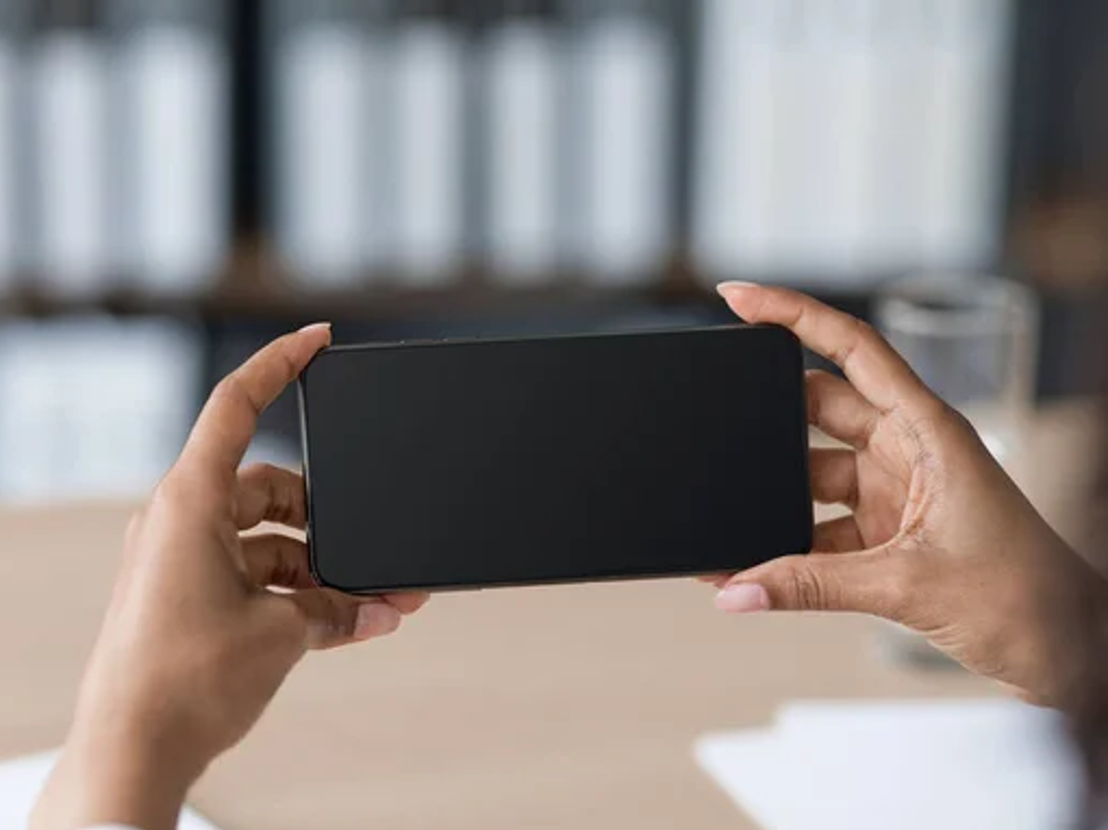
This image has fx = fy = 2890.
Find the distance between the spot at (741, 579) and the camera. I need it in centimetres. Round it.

85 cm

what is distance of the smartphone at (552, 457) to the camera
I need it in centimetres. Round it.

86 cm

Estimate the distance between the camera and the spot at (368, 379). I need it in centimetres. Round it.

86 cm

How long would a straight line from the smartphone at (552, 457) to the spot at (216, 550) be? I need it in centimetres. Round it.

12 cm

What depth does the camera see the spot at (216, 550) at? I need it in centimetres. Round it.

79 cm

